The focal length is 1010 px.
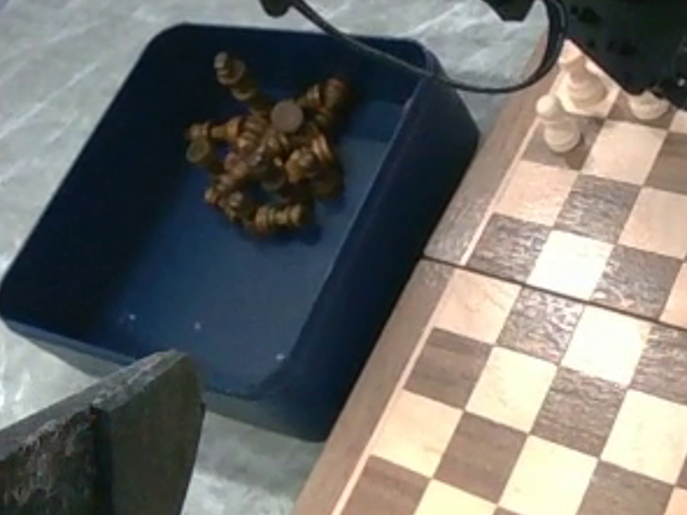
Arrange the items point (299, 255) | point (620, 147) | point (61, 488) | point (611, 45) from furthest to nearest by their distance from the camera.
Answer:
point (299, 255)
point (620, 147)
point (611, 45)
point (61, 488)

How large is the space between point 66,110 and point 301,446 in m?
0.317

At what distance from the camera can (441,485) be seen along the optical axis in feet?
1.296

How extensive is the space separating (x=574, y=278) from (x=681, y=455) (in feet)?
0.295

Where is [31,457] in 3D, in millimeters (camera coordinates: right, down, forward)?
(-32, 21, 112)

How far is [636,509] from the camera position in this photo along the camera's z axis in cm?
35.2

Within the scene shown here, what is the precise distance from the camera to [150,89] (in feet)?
1.887

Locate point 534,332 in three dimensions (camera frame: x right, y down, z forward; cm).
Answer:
(7.9, 3.1, 40.8)

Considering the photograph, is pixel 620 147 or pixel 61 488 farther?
pixel 620 147

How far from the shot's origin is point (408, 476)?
0.404m

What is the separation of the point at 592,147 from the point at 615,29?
0.159 metres

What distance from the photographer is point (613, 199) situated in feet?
1.383

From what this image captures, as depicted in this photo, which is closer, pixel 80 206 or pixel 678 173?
pixel 678 173

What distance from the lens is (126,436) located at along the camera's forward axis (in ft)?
0.430

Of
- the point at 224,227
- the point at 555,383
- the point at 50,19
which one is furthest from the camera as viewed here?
the point at 50,19

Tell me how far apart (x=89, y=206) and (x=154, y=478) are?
43.2 cm

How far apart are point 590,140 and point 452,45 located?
0.134 m

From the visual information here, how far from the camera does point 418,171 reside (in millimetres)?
464

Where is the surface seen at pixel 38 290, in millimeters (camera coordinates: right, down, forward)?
(-148, 16, 538)

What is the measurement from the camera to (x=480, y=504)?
383 millimetres

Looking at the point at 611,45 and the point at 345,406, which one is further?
the point at 345,406

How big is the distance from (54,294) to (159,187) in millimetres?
84

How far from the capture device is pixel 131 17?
699 mm
